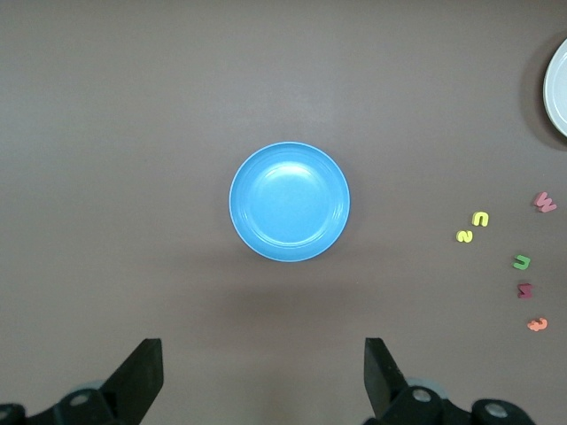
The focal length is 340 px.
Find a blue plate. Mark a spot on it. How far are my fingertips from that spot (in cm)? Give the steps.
Where the fingertips would meet: at (264, 346), depth ≈ 16.4 cm
Blue plate: at (288, 198), depth ≈ 58.0 cm
Forward = object depth − fingertip depth = 58.0 − 16.4 = 41.6 cm
Right of the fingertips ≈ 1.4 cm
Down from the fingertips ≈ -9.2 cm
Straight-line distance = √(forward² + right² + down²) = √(41.6² + 1.4² + (-9.2)²) = 42.6 cm
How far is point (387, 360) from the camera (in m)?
0.126
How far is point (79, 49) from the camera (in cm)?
55.7
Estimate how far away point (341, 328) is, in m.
0.615
